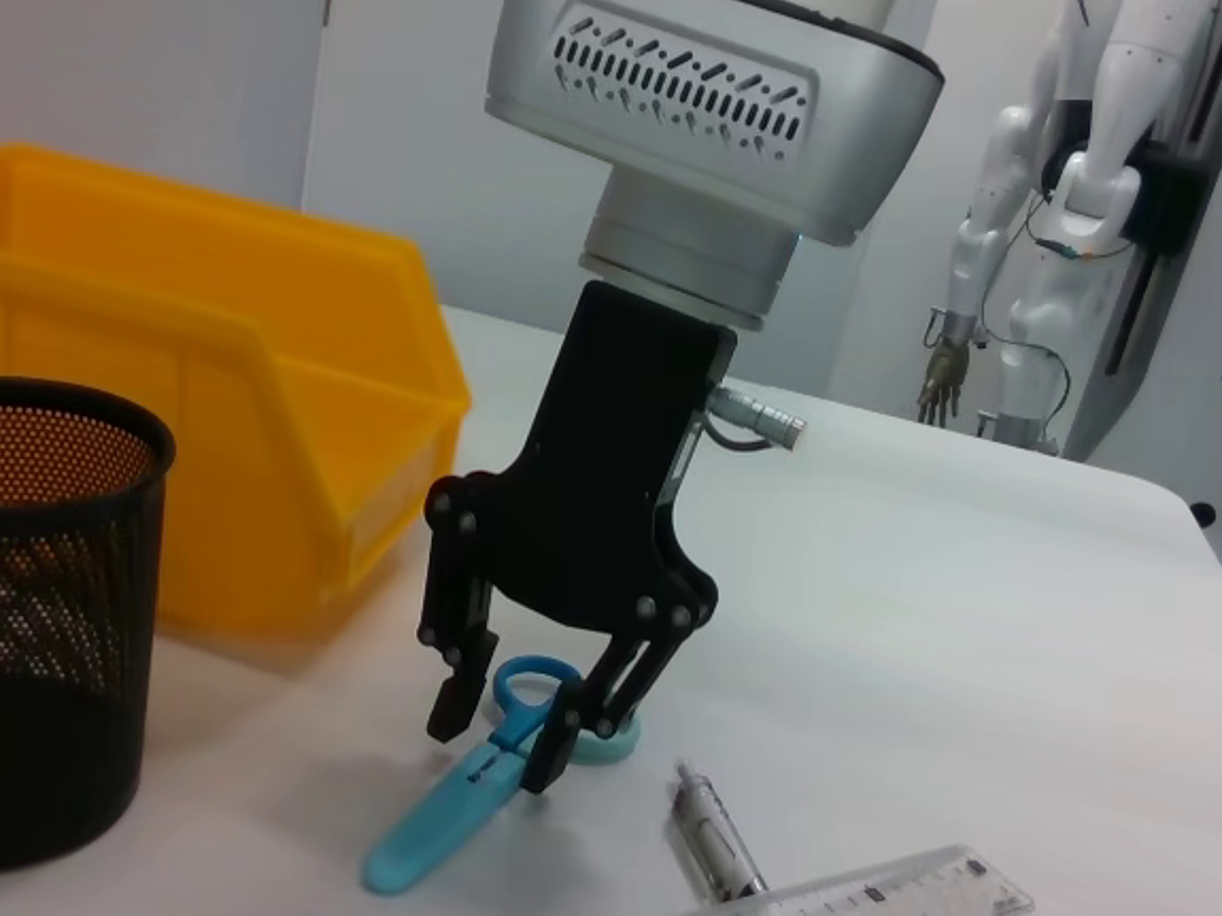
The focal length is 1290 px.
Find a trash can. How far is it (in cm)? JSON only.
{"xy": [24, 485], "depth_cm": 37.2}
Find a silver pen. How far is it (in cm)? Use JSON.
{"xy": [719, 851], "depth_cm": 37.6}
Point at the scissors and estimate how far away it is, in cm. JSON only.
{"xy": [477, 787], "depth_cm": 38.6}
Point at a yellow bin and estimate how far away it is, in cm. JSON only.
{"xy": [270, 404], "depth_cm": 40.4}
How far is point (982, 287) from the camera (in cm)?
218.3
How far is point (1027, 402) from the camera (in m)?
1.821
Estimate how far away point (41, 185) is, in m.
0.546
